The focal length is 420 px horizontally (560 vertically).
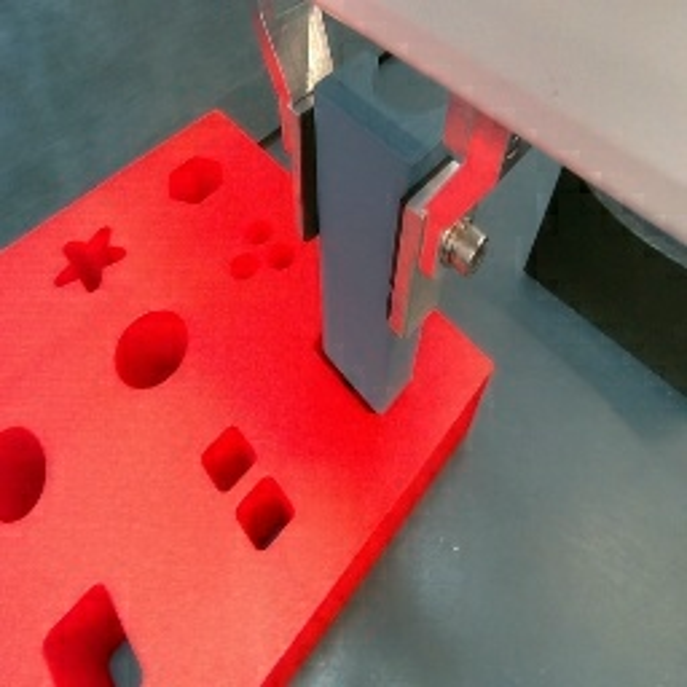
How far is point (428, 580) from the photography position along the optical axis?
0.670 feet

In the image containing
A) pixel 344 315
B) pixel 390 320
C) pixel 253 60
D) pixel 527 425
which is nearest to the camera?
pixel 390 320

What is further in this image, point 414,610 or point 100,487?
point 414,610

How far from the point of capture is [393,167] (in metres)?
0.111

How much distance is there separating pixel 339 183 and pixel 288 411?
0.087 m

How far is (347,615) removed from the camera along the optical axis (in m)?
0.198

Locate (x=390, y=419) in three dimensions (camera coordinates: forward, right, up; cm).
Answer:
(18.7, 2.4, -2.4)

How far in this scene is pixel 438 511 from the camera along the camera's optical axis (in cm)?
21.9

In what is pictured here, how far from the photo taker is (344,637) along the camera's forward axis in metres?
0.194

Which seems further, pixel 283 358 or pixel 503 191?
pixel 503 191

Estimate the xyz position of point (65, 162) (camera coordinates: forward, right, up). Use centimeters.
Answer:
(27.8, -18.0, 9.2)

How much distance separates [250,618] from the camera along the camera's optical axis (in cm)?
15.3

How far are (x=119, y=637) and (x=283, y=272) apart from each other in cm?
15.1

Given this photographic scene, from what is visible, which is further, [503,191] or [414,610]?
[503,191]

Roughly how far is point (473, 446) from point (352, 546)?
0.101 meters

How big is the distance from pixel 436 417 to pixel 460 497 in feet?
0.179

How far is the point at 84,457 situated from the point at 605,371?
28.3 centimetres

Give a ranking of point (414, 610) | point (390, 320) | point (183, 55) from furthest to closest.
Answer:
point (183, 55) → point (414, 610) → point (390, 320)

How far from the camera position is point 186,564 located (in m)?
0.162

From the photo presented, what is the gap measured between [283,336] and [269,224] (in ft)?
0.204

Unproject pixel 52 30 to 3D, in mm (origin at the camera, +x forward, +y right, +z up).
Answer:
(270, -184, 154)

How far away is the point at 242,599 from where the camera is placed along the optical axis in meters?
0.156

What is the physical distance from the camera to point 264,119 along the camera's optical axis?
34.6cm
